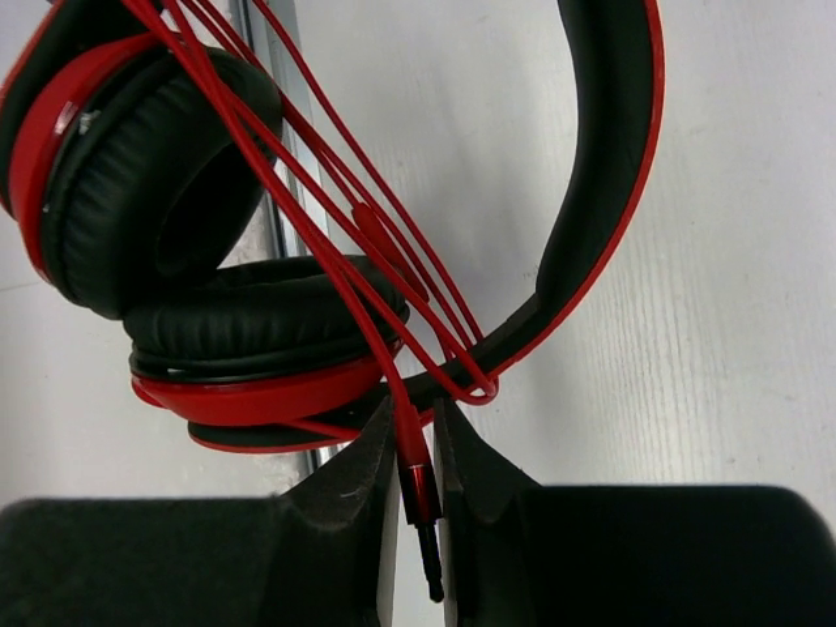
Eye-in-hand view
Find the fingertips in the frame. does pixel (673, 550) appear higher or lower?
Pixel (673, 550) is lower in the frame.

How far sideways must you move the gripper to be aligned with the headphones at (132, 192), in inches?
About 3.1 in left.

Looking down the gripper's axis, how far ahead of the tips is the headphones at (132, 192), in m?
That'd be 0.037 m.

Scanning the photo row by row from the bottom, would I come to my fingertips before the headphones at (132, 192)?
Yes.

